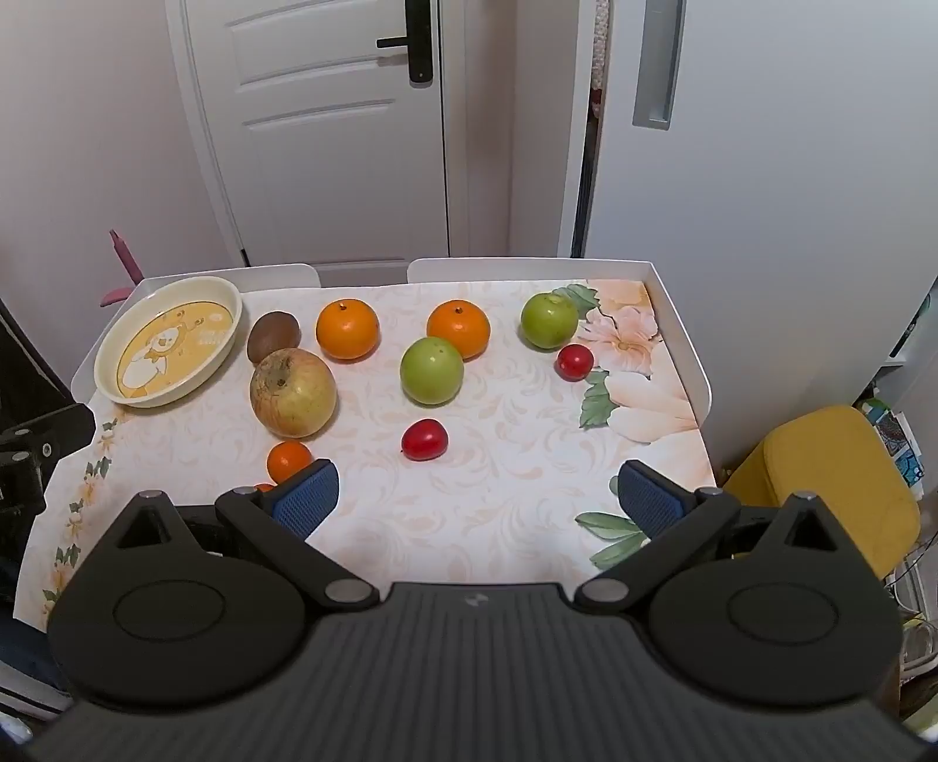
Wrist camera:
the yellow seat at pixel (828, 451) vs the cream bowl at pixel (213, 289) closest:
cream bowl
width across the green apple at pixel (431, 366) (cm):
5.3
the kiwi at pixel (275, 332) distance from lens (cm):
40.1
